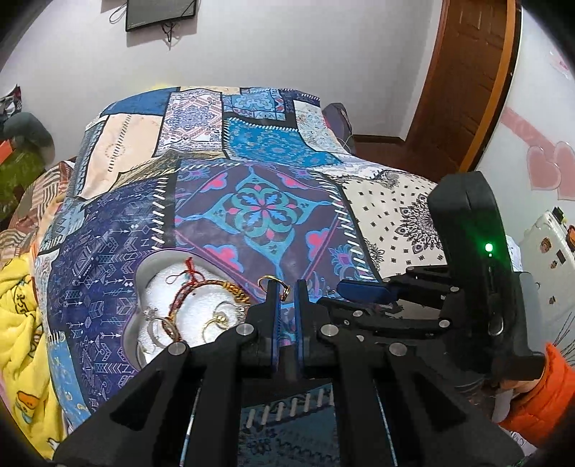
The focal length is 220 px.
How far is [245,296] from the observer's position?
5.83 inches

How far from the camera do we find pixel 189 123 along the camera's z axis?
0.484 m

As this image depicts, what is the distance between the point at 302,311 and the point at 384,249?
7.33 inches

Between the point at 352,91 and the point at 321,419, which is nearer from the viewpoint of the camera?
the point at 321,419

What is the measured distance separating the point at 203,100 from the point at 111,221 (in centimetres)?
52.4

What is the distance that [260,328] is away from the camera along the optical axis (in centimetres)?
8.1

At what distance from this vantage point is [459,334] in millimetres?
69

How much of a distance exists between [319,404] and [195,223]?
0.193 metres

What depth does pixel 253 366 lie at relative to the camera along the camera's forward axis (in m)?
0.065

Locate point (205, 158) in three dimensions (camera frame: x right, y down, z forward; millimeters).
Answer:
(-131, -115, 317)

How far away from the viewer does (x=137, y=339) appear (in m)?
0.110

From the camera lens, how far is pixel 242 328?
0.257 ft

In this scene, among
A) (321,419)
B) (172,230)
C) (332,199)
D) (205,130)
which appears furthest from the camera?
(205,130)

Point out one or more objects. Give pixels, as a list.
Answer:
- thin gold ring (285, 292)

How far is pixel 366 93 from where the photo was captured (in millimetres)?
1446

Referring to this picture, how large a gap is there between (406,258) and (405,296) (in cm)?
9.0

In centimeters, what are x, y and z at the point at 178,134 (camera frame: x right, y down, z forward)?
(-26.9, -23.5, 45.2)

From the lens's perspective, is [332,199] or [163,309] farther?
[332,199]
